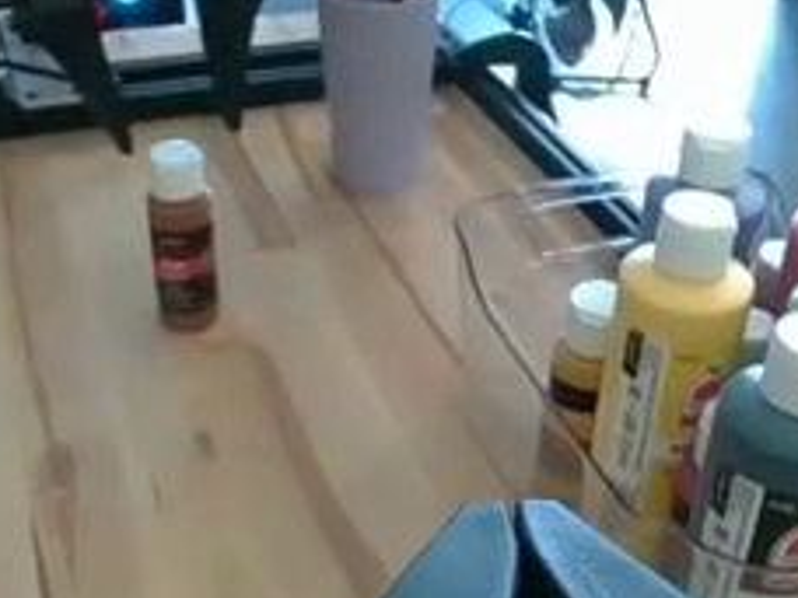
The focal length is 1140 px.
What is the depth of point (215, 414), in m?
0.56
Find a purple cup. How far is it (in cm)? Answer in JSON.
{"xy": [379, 78], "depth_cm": 70.0}
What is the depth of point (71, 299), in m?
0.64
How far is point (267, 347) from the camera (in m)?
0.60
